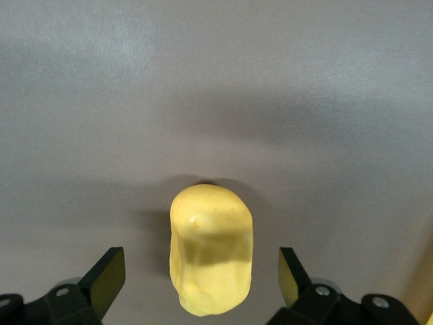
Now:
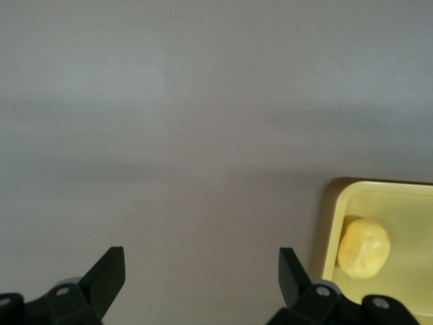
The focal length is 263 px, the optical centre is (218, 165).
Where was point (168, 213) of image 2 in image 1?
[114, 235]
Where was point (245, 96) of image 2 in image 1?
out of view
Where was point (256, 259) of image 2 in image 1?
out of view
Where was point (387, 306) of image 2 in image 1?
on the gripper
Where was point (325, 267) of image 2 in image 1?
out of view
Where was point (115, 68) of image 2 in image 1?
out of view
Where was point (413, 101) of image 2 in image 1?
out of view
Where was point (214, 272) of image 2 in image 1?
out of view
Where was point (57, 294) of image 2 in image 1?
on the gripper
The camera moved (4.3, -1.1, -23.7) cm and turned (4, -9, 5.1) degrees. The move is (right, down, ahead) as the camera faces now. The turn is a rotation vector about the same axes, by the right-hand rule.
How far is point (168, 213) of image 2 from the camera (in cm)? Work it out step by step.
Same point in image 1: (114, 235)
Lens distortion: small
Without the rotation = (114, 235) rotated by (-4, 9, -5.1) degrees = (165, 258)
Disparity in y = 258 − 213 = 45 px
Pixels from centre = 258 − 165 = 93 px
Depth = (focal length × move down − pixels from centre × move ahead) / disparity = (263 × (-1.1) − 93 × (-23.7)) / 45 = (-289.3 − (-2204.1)) / 45 = 1914.8 / 45 = 42.6 cm
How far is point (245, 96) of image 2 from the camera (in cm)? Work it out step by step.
Same point in image 1: out of view, so can't triangulate
Estimated depth ≈ 37.1 cm
